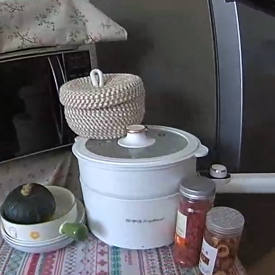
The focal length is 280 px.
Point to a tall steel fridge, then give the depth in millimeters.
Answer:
[246,68], 573 millimeters

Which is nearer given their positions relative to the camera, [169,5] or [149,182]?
[149,182]

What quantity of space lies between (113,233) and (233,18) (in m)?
0.50

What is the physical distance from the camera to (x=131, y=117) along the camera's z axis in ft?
1.71

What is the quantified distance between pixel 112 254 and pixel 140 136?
21.5 cm

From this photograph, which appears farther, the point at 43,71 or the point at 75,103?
the point at 43,71

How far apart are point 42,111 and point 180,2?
17.32 inches

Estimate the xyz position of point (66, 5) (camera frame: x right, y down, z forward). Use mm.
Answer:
(-144, -325, 617)

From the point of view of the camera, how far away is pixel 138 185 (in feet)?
1.40

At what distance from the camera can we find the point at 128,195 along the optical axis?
0.43m

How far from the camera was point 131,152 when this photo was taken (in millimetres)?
465

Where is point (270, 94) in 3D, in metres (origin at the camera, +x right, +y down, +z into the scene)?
(0.337, -0.124, 0.656)

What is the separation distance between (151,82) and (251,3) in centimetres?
37.5

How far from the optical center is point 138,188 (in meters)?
0.43

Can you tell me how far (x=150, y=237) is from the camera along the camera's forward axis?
1.510ft

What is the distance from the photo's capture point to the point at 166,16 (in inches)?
27.35

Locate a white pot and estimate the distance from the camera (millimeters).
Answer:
(136, 196), 434 millimeters

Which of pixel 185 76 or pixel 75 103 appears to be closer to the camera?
pixel 75 103

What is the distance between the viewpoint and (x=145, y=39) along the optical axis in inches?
30.88
